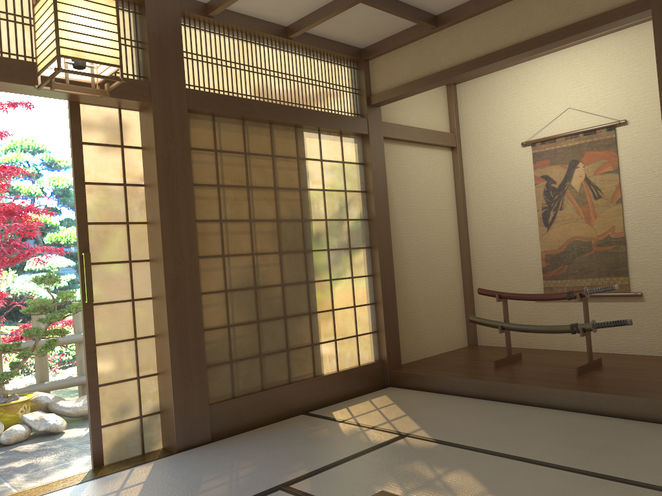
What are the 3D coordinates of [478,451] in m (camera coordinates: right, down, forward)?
(0.82, 1.14, 3.20)

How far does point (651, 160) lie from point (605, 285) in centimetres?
112

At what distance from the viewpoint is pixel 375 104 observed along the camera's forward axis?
5094 mm

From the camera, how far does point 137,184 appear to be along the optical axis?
3.77 m

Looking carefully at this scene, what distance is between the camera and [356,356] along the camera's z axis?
193 inches

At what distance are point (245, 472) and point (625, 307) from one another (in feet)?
11.7

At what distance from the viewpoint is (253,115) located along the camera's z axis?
422 centimetres

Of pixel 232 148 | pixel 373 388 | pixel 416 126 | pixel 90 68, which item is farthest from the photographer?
pixel 416 126

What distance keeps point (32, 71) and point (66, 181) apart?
6.70m

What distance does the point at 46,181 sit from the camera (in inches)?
361

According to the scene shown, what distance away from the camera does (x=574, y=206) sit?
5.19 m

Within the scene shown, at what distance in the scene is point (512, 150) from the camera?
18.5 ft

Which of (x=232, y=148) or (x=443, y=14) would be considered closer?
(x=232, y=148)

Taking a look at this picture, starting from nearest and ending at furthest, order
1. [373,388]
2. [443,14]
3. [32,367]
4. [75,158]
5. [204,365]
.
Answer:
[75,158] → [204,365] → [443,14] → [373,388] → [32,367]

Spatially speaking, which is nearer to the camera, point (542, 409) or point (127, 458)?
point (127, 458)

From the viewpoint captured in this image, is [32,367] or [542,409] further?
[32,367]

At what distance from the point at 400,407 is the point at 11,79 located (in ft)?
10.8

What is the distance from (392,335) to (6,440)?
3.19m

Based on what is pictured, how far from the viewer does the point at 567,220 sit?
524 cm

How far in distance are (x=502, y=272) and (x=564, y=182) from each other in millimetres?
1074

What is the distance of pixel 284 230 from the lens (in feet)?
14.6

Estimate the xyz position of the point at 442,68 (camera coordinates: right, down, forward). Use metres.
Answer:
(0.89, -1.44, 4.57)

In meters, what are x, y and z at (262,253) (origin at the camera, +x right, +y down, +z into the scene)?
(-0.51, 0.04, 4.29)
